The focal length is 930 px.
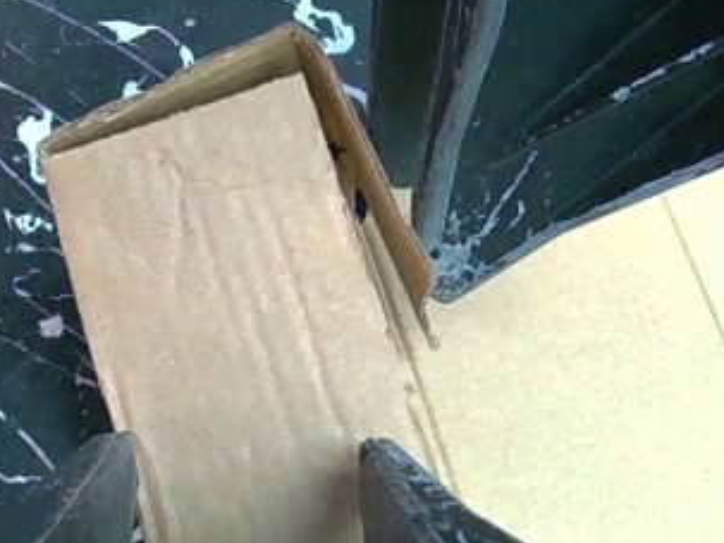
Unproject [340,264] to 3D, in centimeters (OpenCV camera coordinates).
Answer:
(-0.4, -0.1, 16.0)

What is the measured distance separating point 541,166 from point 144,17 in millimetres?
148

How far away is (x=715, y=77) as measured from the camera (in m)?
0.166

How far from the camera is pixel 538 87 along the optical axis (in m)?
0.163

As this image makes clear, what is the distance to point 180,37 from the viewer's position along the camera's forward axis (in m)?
0.273

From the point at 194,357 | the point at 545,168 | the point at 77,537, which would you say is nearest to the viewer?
the point at 77,537

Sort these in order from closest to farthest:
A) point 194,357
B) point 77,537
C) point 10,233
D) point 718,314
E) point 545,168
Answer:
point 77,537, point 194,357, point 545,168, point 10,233, point 718,314

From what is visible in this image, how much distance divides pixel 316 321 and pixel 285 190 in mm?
24

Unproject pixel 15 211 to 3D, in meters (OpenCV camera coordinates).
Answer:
(-0.094, -0.016, 0.246)

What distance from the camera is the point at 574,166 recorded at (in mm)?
176

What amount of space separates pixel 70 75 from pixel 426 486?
0.619 feet

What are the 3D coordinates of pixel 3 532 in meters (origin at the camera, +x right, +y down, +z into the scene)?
(-0.039, 0.029, 0.097)

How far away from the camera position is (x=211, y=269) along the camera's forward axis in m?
0.158

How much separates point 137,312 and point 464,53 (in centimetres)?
6.7

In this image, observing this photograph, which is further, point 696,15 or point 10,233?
point 10,233

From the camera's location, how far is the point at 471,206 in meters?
0.177

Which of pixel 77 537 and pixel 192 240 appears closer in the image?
pixel 77 537

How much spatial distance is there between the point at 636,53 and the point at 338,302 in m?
0.063

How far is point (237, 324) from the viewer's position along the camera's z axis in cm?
15.5

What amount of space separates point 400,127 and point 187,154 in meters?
0.064

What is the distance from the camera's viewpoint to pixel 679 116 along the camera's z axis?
0.565ft

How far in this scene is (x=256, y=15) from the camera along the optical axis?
0.918 ft

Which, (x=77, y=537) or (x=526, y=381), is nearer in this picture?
(x=77, y=537)
